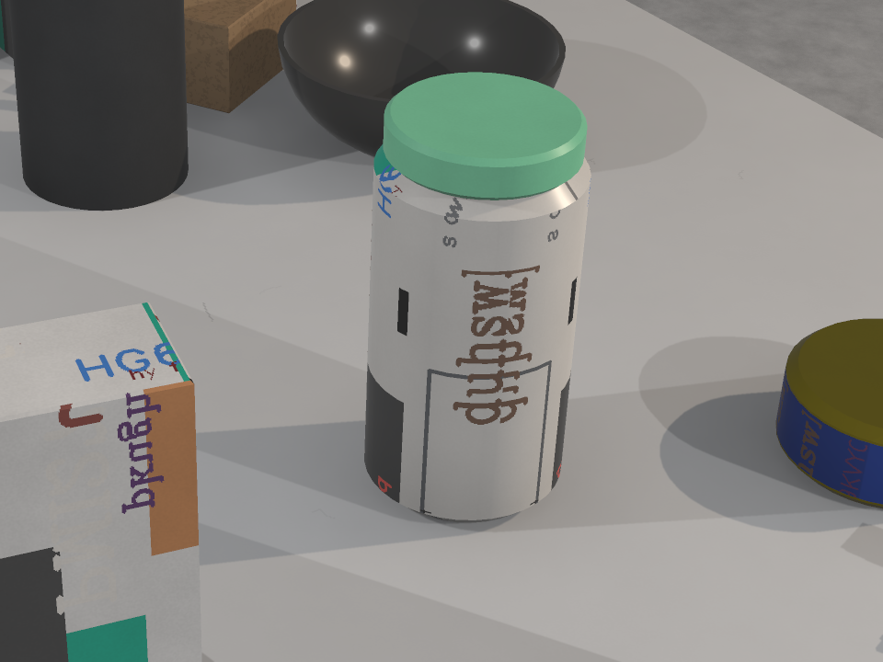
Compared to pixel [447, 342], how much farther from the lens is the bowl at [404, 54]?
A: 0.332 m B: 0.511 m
A: 0.332 m
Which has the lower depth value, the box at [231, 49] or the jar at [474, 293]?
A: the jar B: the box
A: the jar
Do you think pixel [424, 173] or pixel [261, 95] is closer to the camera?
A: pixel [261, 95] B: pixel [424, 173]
B: pixel [424, 173]
